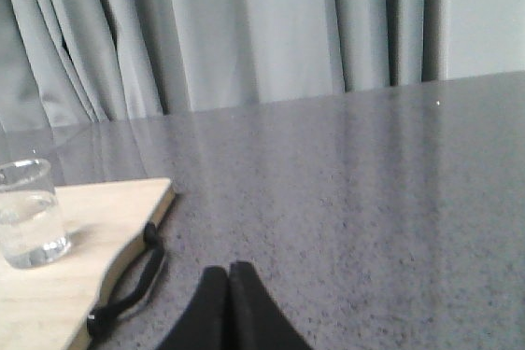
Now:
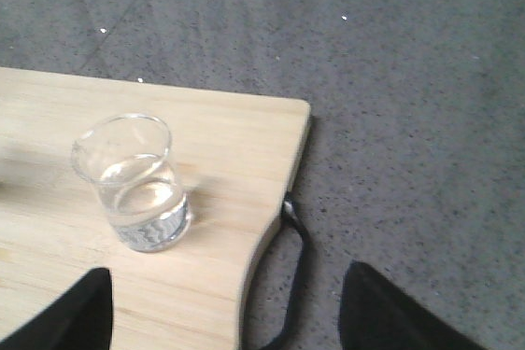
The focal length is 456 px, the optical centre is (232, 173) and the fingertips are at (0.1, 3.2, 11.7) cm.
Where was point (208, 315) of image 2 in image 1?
[75, 288]
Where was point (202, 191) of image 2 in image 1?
[82, 231]
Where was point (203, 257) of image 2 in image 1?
[75, 262]
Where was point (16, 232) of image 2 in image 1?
out of view
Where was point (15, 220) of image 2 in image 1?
out of view
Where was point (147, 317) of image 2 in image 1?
[25, 299]
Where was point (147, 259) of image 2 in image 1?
[29, 271]
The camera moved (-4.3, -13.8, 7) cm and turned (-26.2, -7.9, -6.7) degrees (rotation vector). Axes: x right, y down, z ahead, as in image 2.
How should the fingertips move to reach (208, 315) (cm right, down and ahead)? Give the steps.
Match in image 1: (75, 288)
Lens distortion: small
Corrected for the turn = (75, 288) rotated by (26.2, 7.9, 6.7) degrees = (144, 61)
Shift in y = 61 - 315 = -254 px
Pixels from centre = 61 - 173 = -112 px
Depth = (focal length * move down - pixels from centre * move ahead) / shift = (456 * (-13.8) - (-112) * 7) / (-254) = (-6292.8 - (-784)) / (-254) = -5508.8 / (-254) = 21.7 cm
Right of the camera = (x - centre x) * depth / focal length = (208 - 232) * 21.7 / 456 = -1.1 cm
Down from the camera = (y - centre y) * depth / focal length = (315 - 173) * 21.7 / 456 = 6.8 cm
Offset = (right, down, depth) - fingertips = (-1.1, 6.8, 21.7) - (0.1, 3.2, 11.7) = (-1.2, 3.6, 10.0) cm
Between the fingers? no
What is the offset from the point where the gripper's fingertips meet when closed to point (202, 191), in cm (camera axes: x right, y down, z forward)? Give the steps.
Match in image 1: (82, 231)
Lens distortion: small
Corrected for the turn = (82, 231) rotated by (26.2, 7.9, 6.7) degrees = (150, 3)
Shift in y = 3 - 191 = -188 px
Pixels from centre = 3 - 173 = -170 px
Depth = (focal length * move down - pixels from centre * move ahead) / shift = (456 * (-13.8) - (-170) * 7) / (-188) = (-6292.8 - (-1190)) / (-188) = -5102.8 / (-188) = 27.1 cm
Right of the camera = (x - centre x) * depth / focal length = (202 - 232) * 27.1 / 456 = -1.8 cm
Down from the camera = (y - centre y) * depth / focal length = (191 - 173) * 27.1 / 456 = 1.1 cm
Offset = (right, down, depth) - fingertips = (-1.8, 1.1, 27.1) - (0.1, 3.2, 11.7) = (-1.9, -2.1, 15.4) cm
Between the fingers? no
